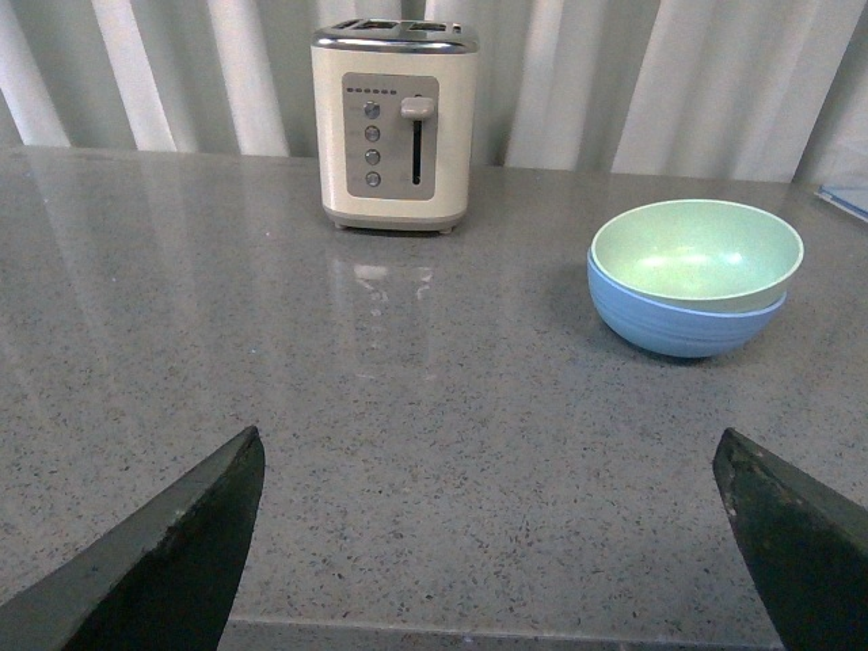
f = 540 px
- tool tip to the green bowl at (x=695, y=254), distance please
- ~39.7 centimetres.
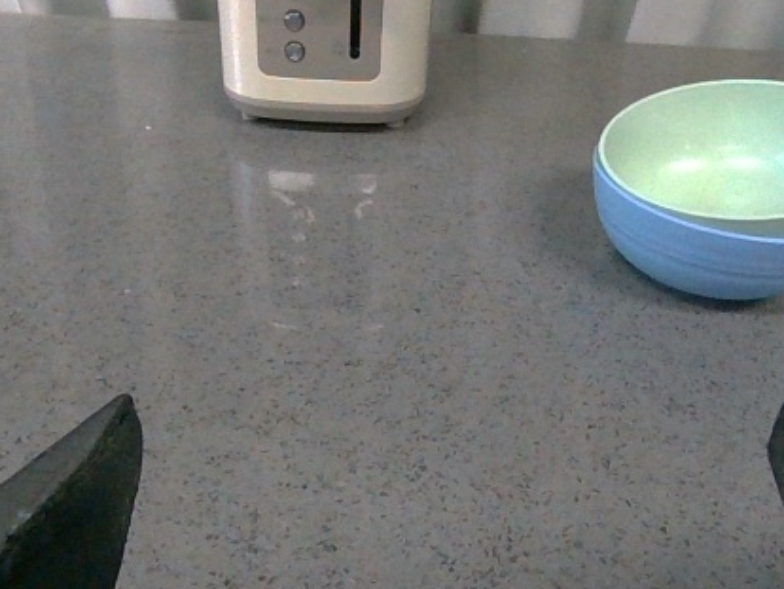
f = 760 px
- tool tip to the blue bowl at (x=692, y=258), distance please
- ~28.6 centimetres.
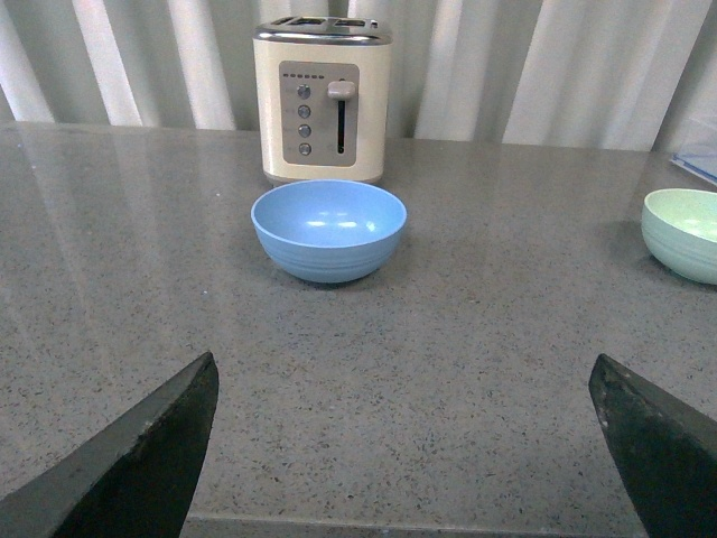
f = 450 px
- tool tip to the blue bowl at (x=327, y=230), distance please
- ~36.1 centimetres.
